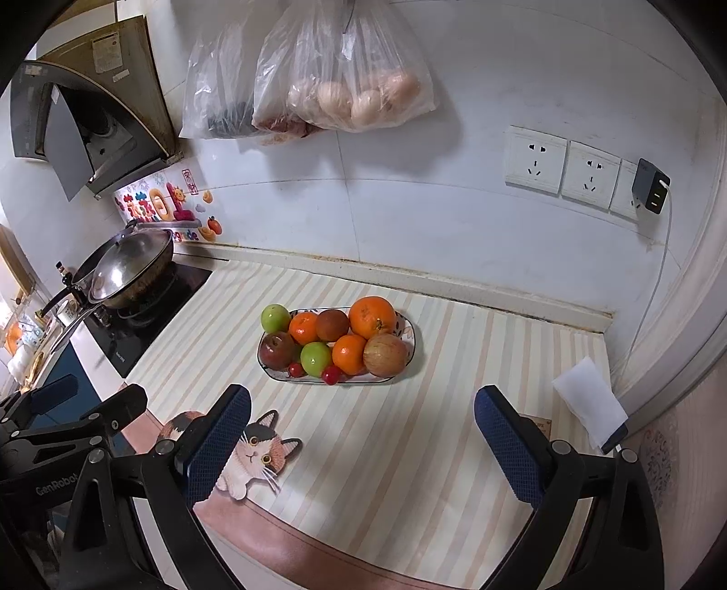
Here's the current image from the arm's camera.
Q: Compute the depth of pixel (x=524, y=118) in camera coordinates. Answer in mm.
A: approx. 261 millimetres
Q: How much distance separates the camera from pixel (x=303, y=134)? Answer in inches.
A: approx. 13.6 inches
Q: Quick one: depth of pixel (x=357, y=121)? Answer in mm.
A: approx. 288 millimetres
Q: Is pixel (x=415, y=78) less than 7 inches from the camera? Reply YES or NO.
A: NO
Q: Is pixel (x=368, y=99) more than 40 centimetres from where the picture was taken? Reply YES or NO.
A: NO
